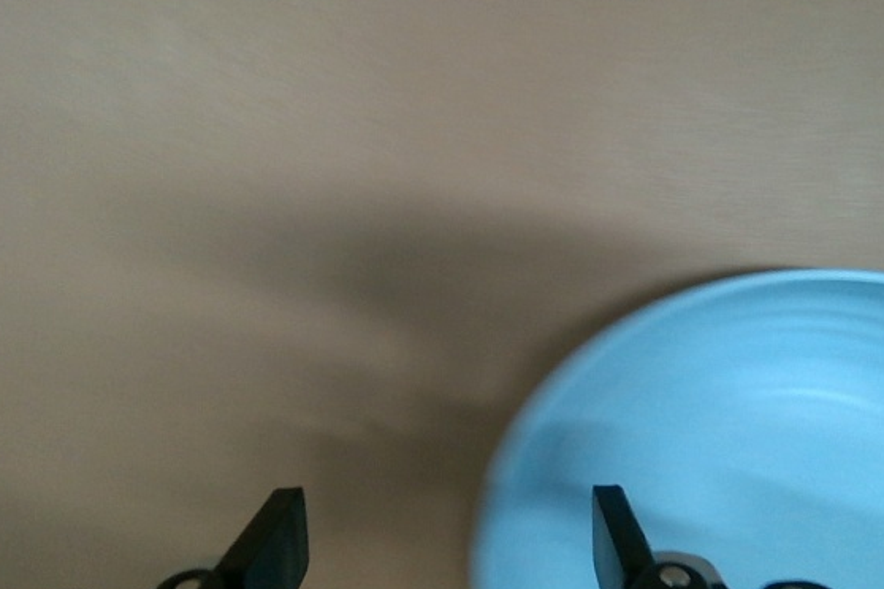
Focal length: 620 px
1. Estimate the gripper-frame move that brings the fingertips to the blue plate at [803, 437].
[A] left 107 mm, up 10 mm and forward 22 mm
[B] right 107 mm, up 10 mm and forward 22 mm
[B] right 107 mm, up 10 mm and forward 22 mm
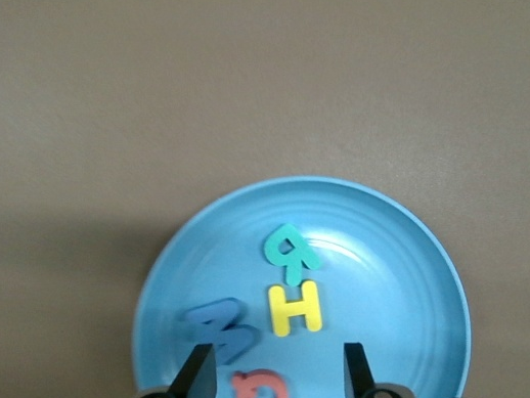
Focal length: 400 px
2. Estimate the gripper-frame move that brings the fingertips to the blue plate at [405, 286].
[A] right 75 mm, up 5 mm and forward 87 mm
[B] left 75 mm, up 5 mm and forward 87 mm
[A] right 75 mm, up 5 mm and forward 87 mm
